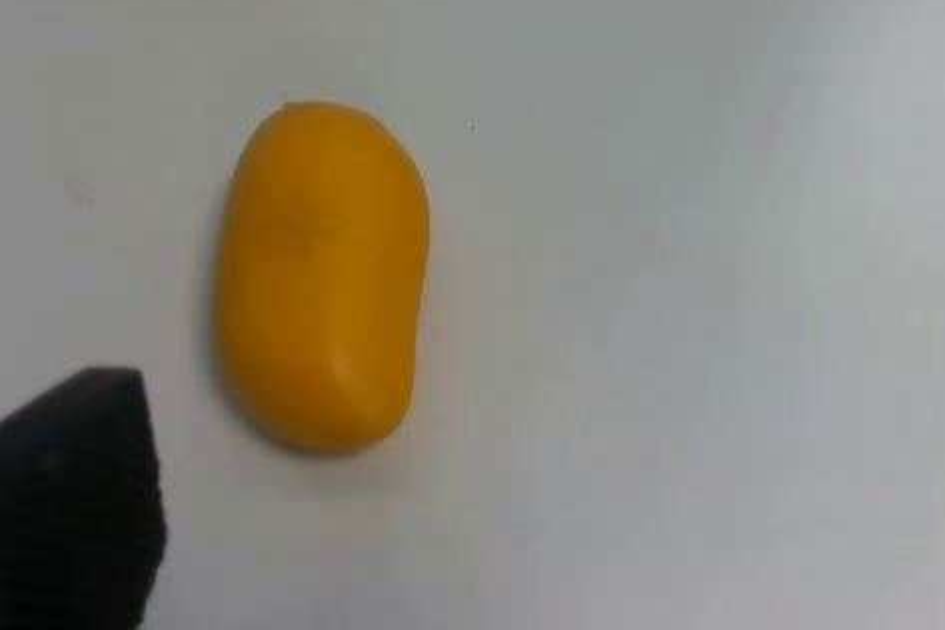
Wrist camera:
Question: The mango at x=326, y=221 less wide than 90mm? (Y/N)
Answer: Y.

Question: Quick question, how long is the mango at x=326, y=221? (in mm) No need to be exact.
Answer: 114mm.

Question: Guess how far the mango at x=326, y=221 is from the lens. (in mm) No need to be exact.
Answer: 374mm.

